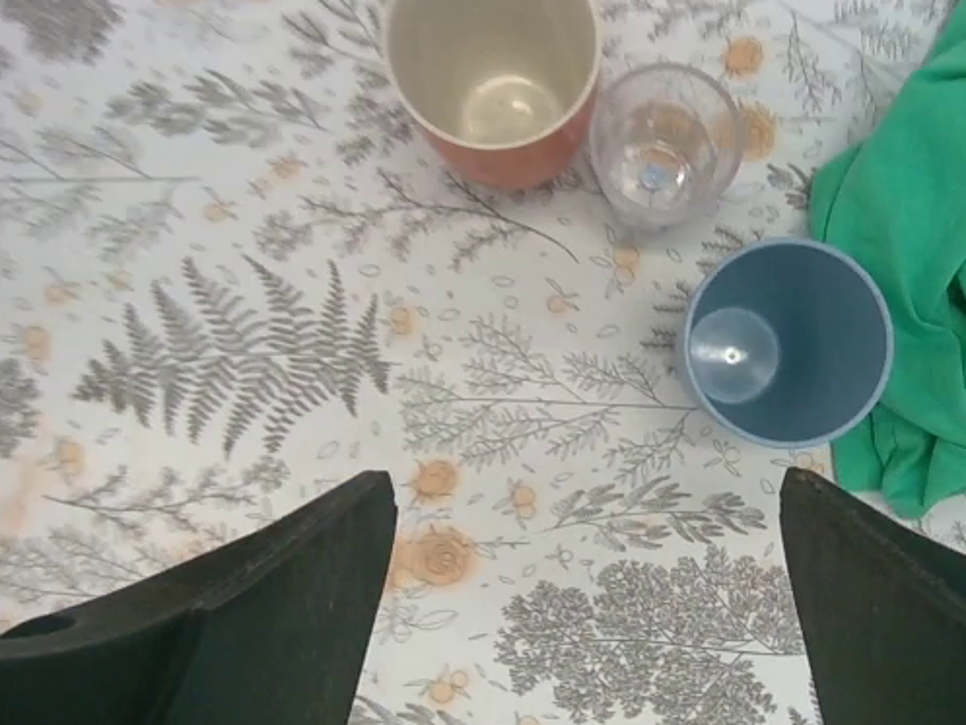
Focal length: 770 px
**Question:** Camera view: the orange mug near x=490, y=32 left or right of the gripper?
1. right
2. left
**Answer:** 2

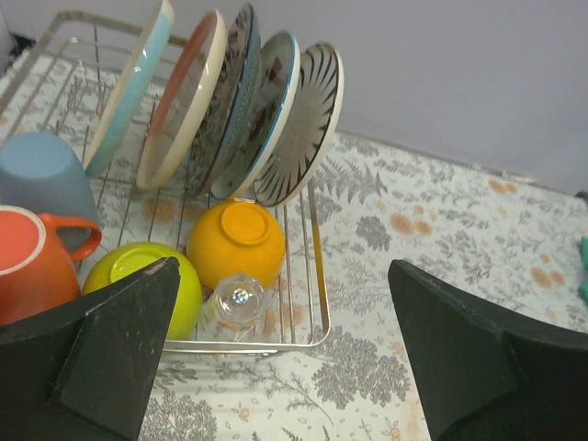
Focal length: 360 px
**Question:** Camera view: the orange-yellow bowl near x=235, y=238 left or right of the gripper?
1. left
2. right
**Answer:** 1

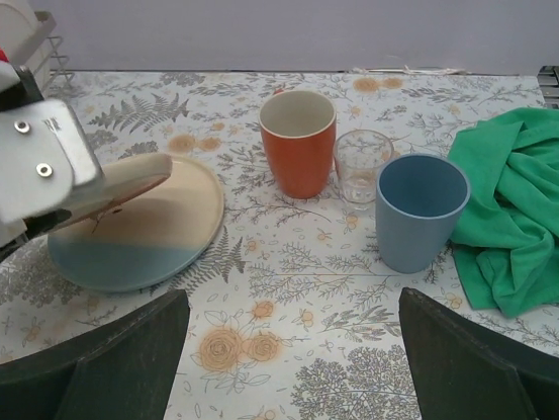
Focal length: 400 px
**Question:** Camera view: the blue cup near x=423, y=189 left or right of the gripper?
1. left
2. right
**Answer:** 2

